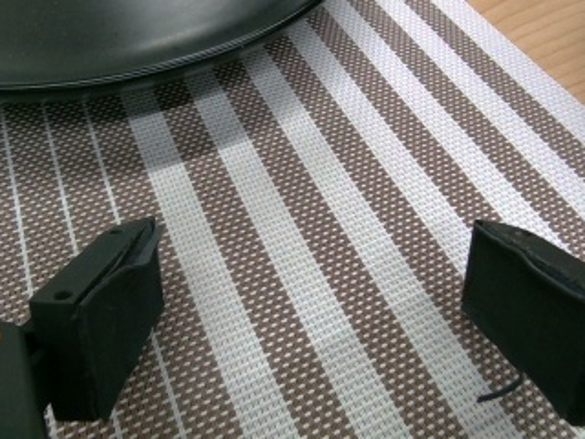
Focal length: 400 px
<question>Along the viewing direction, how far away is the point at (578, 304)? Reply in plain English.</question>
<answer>The point at (578, 304) appears at a camera distance of 6.2 cm.</answer>
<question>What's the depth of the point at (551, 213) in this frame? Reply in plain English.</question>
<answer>Looking through the camera, the point at (551, 213) is about 12.2 cm away.</answer>
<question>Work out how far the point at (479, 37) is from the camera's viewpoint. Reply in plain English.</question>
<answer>The range from the camera to the point at (479, 37) is 16.3 cm.</answer>
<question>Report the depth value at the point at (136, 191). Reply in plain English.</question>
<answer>The range from the camera to the point at (136, 191) is 11.7 cm.</answer>
